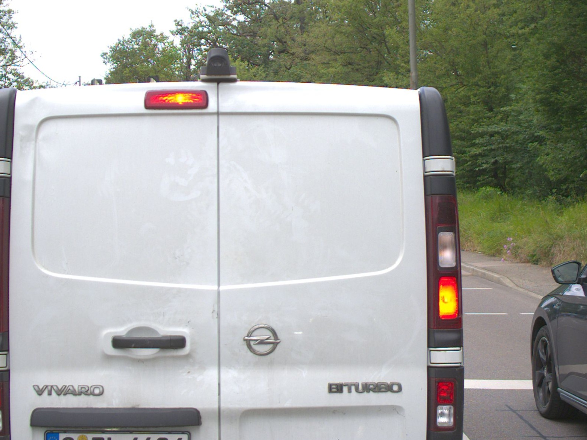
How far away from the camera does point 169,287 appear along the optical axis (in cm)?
458

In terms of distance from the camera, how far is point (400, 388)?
4687mm

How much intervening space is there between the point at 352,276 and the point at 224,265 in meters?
0.47

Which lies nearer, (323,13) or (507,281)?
(507,281)

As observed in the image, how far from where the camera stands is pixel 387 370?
463 centimetres

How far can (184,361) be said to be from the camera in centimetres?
447

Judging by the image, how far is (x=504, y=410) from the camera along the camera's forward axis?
9236mm

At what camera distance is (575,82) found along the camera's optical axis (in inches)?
1280

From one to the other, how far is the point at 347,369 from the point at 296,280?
14.4 inches

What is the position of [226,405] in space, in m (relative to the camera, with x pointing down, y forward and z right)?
(0.65, 4.54, -0.23)

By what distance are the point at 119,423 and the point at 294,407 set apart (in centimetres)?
62

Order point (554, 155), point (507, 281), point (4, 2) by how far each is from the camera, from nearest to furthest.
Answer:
point (507, 281) → point (554, 155) → point (4, 2)

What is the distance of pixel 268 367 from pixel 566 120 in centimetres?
3038

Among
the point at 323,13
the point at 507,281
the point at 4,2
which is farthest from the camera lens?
the point at 323,13

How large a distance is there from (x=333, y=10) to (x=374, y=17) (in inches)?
553

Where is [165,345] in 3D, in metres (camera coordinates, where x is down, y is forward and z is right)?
(0.45, 4.61, -0.46)

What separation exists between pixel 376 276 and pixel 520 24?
3942 centimetres

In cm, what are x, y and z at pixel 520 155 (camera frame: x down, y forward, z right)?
(-198, 4002, 703)

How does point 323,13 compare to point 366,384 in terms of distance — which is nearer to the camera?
point 366,384

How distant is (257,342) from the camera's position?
15.0ft

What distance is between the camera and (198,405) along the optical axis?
4.57 meters

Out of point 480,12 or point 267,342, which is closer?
point 267,342

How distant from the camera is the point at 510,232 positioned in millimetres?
27126
